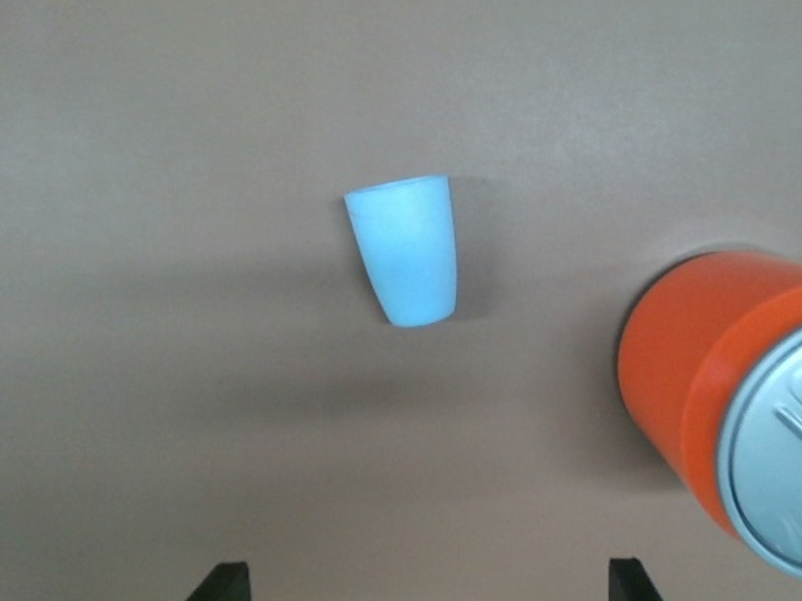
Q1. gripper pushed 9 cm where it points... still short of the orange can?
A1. Yes.

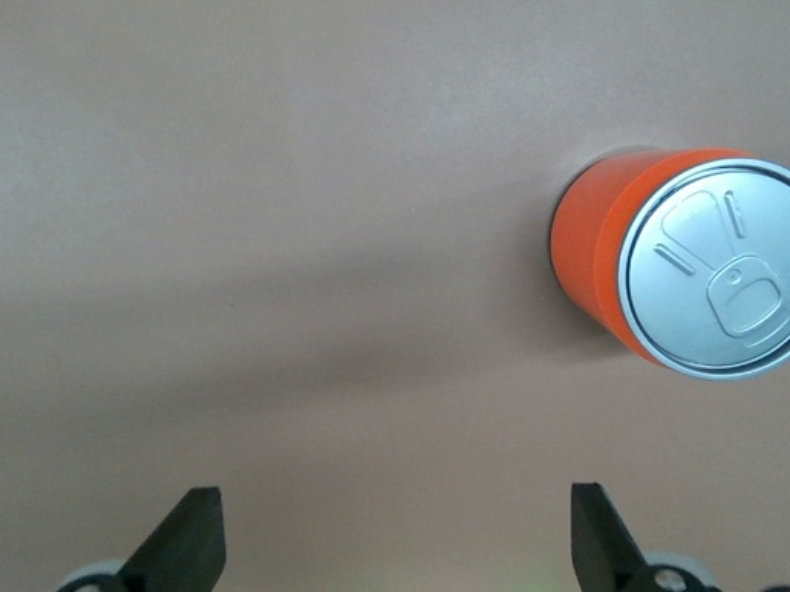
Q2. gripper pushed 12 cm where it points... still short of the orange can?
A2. Yes.

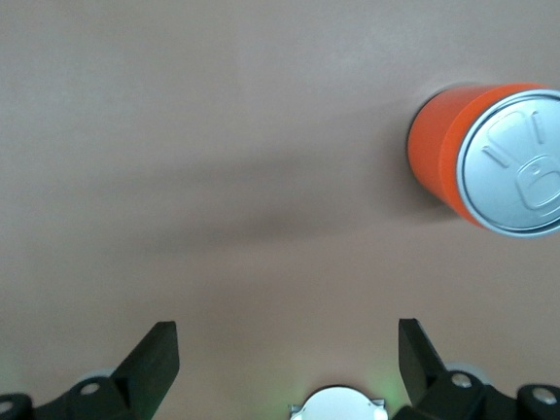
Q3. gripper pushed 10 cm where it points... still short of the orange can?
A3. Yes.

